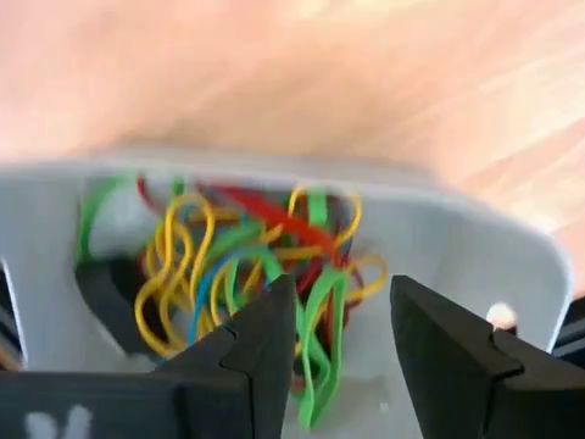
Okay, the spot at pixel [366, 373] versus the spot at pixel [412, 303]: which one's closer to the camera?

the spot at pixel [412, 303]

For this image, determine the depth of the spot at pixel [322, 381].

182 millimeters

Find the distance between the spot at pixel [206, 245] and the camera.

171 millimeters

